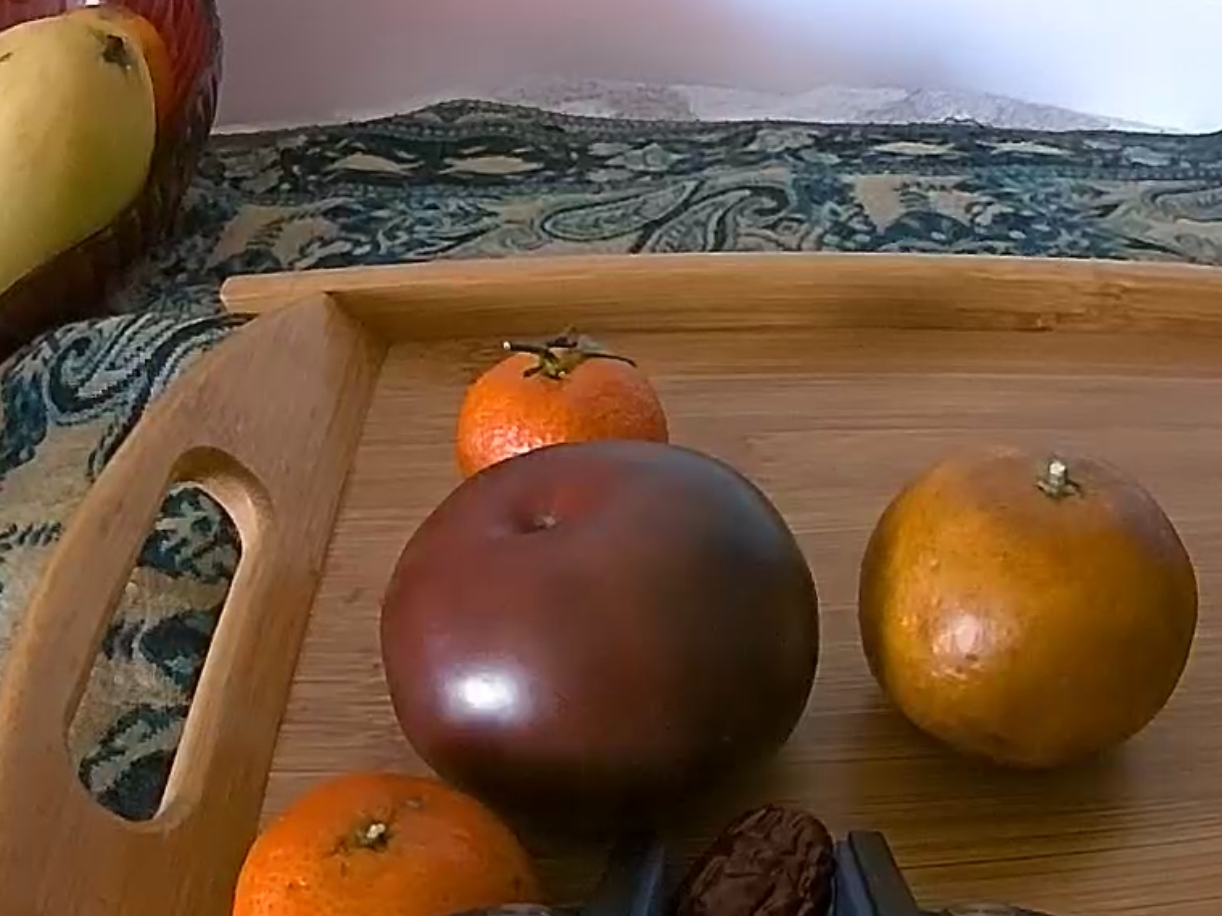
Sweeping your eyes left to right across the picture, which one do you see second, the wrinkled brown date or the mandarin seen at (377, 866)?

the wrinkled brown date

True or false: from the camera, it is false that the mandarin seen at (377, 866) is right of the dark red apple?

true

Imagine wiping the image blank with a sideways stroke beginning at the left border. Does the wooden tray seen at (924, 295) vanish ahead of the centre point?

no

